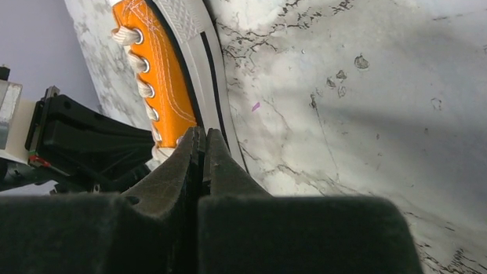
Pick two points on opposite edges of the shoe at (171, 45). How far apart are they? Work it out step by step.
Actual size ≈ 5.4 cm
Edges: (129, 60), (214, 31)
Size in pixels = √((214 − 129)² + (60 − 31)²) = 90 px
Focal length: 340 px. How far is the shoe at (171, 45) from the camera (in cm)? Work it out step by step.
Distance from the camera = focal length × actual size ÷ size in pixels = 340 × 5.4 ÷ 90 = 20.4 cm
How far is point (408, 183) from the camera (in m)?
0.125
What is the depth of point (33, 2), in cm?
73.9
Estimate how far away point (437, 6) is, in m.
0.095
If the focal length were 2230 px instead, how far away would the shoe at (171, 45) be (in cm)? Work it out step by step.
Distance from the camera = focal length × actual size ÷ size in pixels = 2230 × 5.4 ÷ 90 = 133.8 cm
